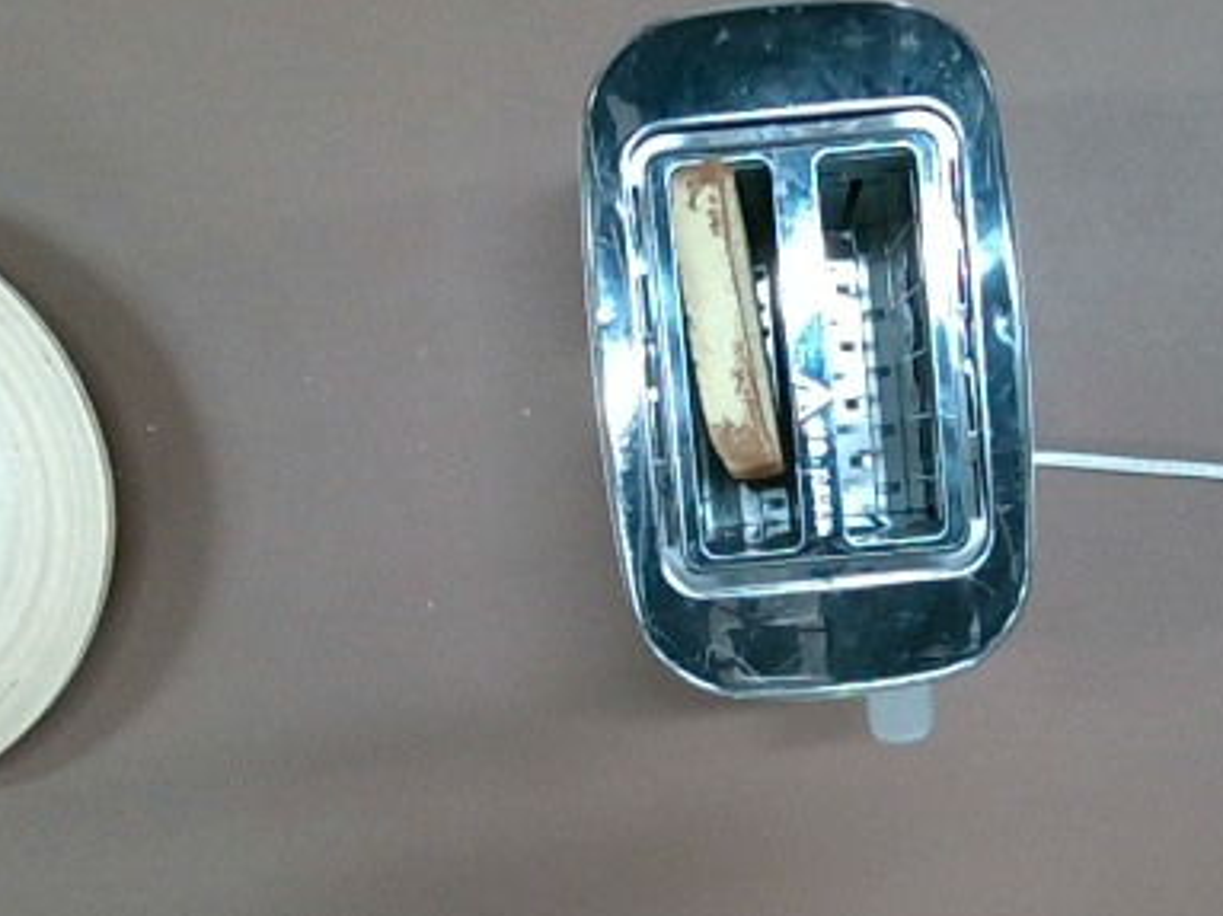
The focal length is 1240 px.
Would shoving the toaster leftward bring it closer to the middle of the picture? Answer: yes
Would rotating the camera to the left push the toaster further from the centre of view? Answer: yes
